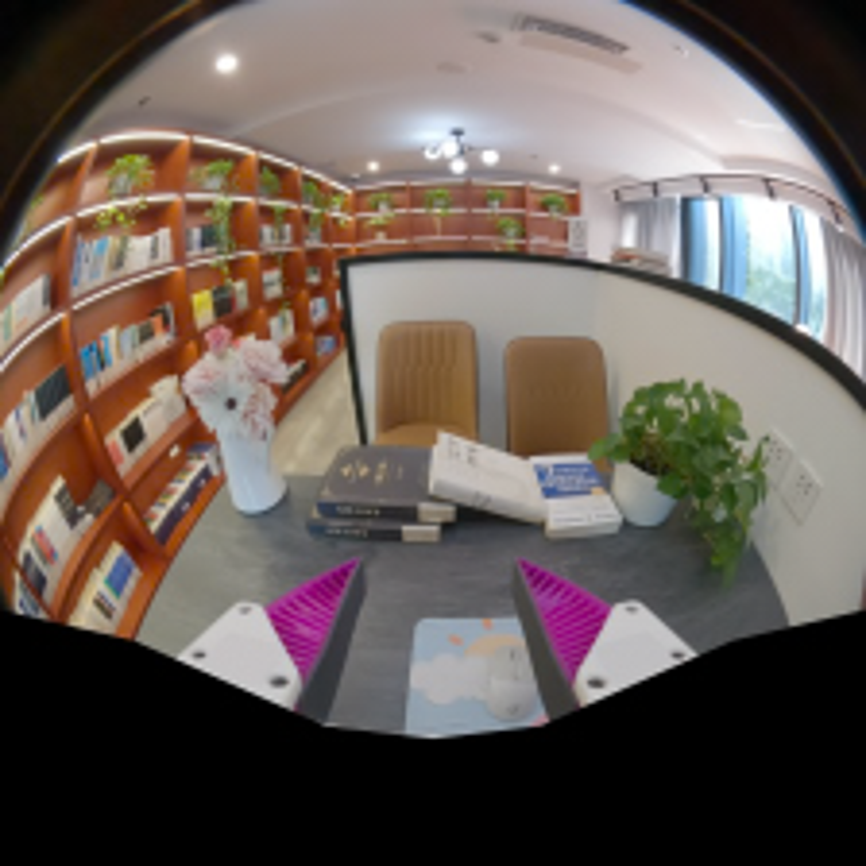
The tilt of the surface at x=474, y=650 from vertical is 89°.
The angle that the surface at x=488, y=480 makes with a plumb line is 68°.
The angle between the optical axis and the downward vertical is 59°.
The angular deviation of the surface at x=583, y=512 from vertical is 89°.
